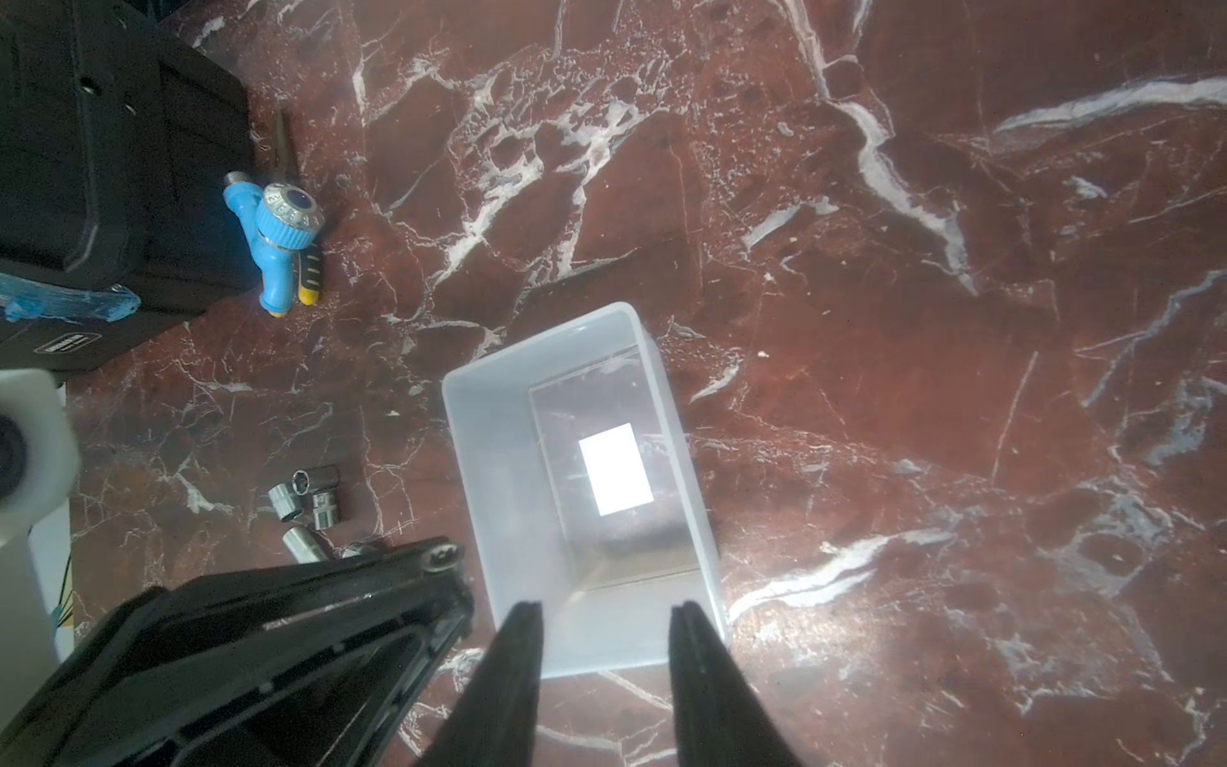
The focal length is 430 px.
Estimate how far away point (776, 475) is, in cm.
23.7
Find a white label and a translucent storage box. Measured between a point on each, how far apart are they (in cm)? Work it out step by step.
White label: pixel (611, 451), depth: about 26.8 cm
Translucent storage box: pixel (577, 472), depth: about 27.5 cm
Difference in the image plane: about 2.5 cm
Depth difference = 27.5 - 26.8 = 0.7 cm
Distance = sqrt(difference in the image plane^2 + depth difference^2) = sqrt(2.5^2 + 0.7^2) = 2.6 cm
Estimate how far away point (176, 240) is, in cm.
30.9
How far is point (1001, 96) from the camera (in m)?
0.208
